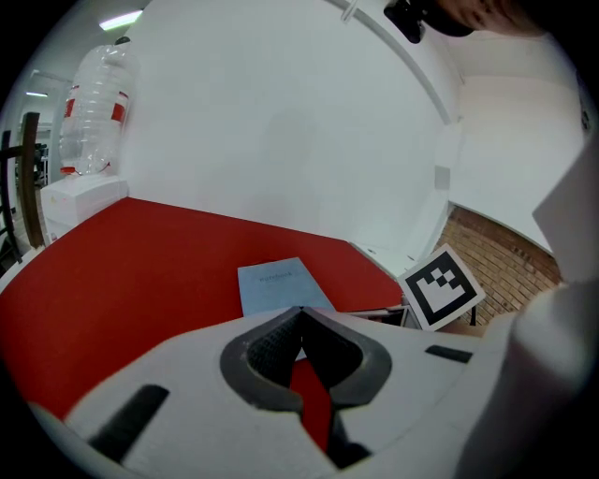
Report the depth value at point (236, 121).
Around 0.425 m

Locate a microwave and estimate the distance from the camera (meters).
The camera can't see the microwave from here.

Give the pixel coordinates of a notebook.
(278, 286)

